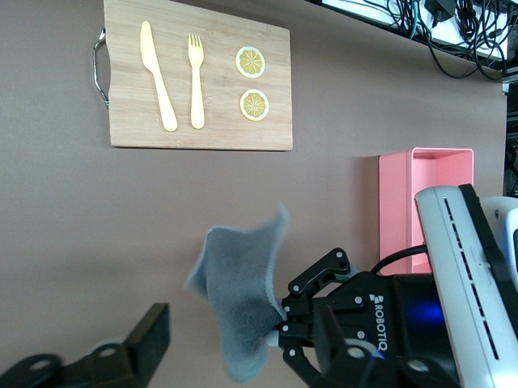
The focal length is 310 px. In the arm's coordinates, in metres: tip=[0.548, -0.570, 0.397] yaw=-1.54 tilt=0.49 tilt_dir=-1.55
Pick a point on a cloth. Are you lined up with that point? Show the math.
Cloth: at (239, 299)
Spot straight below the gripper: (139, 217)
Gap right in the picture ≈ 0.020 m
Gap up in the picture ≈ -0.014 m
Picture right, in the arm's axes = (cos(yaw), sin(yaw)) = (cos(-1.54), sin(-1.54)) = (0.031, -1.000)
Picture up, in the arm's axes = (-sin(yaw), cos(yaw)) = (1.000, 0.031)
Move = gap right × picture right + gap up × picture up = 0.020 × (0.031, -1.000) + (-0.014) × (1.000, 0.031) = (-0.013, -0.020) m
Target = tip + move = (0.548, -0.570) + (-0.013, -0.020) = (0.535, -0.590) m
Length of the move = √((-0.013)² + (-0.020)²) = 0.024 m
Lined up (within 0.02 m)? 0.024 ≥ 0.02, so no
